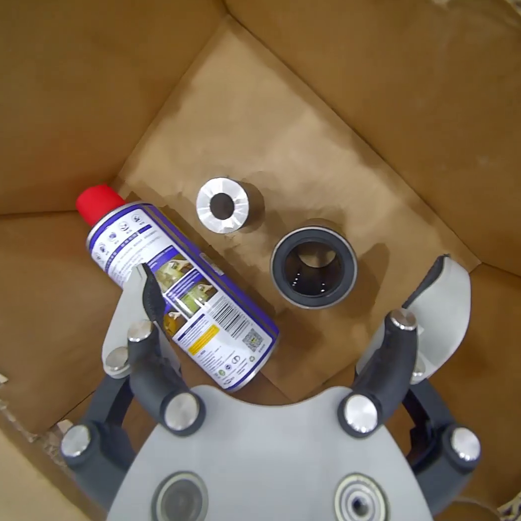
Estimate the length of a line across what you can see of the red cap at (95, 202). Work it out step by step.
True size ≈ 3.1 cm
Endpoints: (80, 213), (114, 190)
Size in the image = √((114 - 80)² + (213 - 190)²) = 41 px
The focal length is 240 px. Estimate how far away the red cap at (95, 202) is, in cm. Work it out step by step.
Depth = focal length · true size / size in the image = 240 · 3.1 / 41 = 18.1 cm
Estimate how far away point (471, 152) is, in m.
0.092
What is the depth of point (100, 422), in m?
0.066
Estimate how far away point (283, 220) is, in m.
0.206
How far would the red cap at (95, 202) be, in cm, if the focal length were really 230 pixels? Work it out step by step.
Depth = focal length · true size / size in the image = 230 · 3.1 / 41 = 17.4 cm
